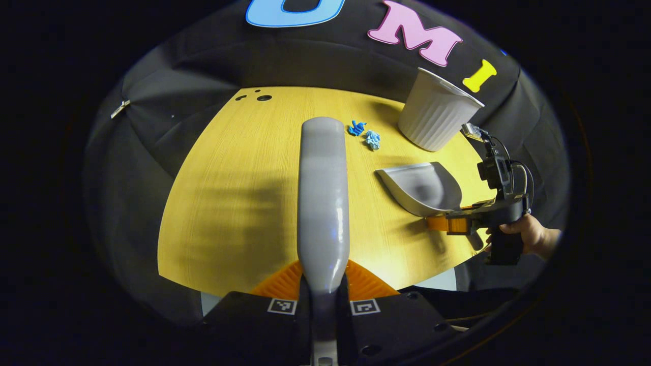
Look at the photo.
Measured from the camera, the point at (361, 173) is 33.6 cm away.
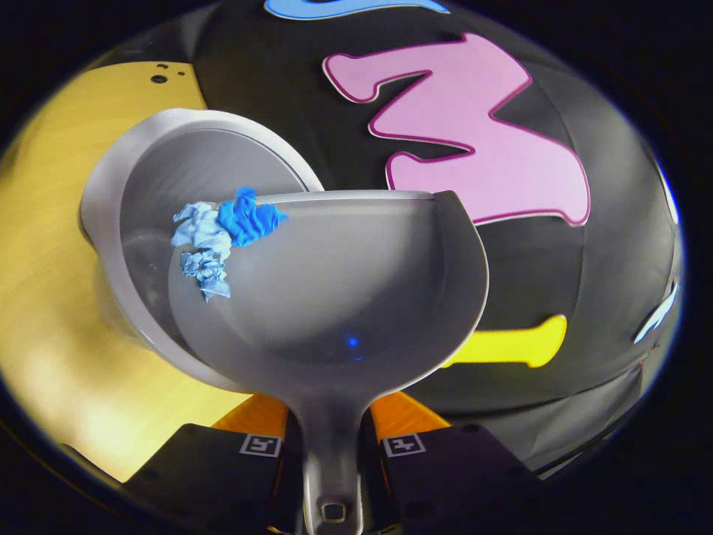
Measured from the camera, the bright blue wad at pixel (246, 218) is 16.0 cm away.
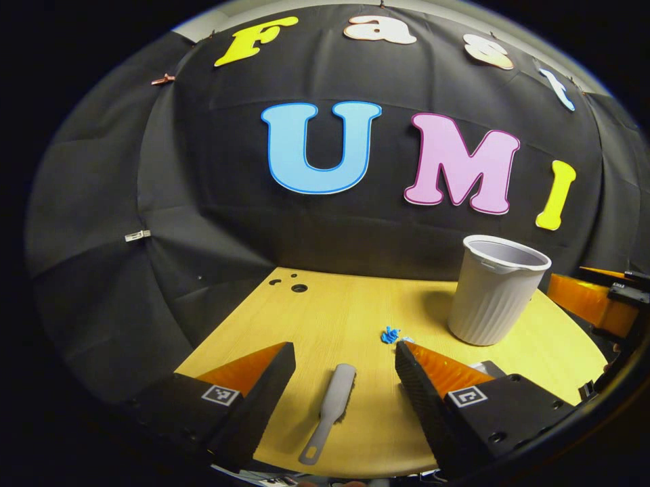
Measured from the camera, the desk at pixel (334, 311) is 56.2 cm away.
